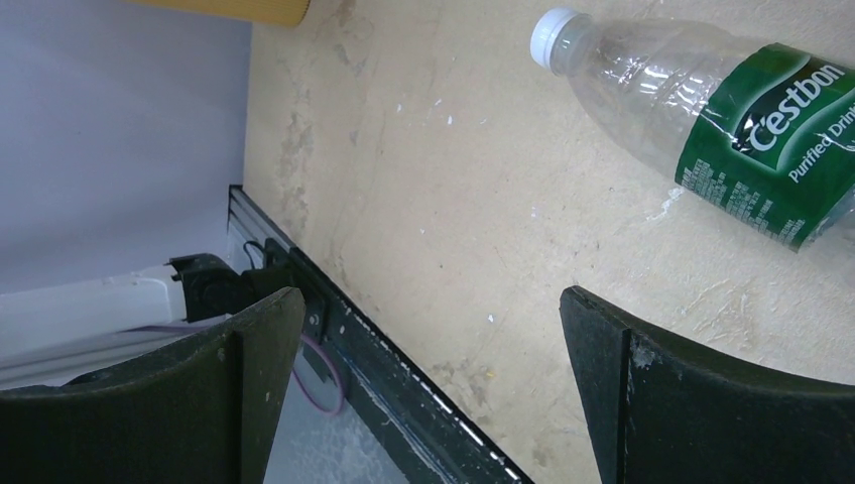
Measured from the fingertips, the bottle at column 720, row 105 is 13.0cm away.
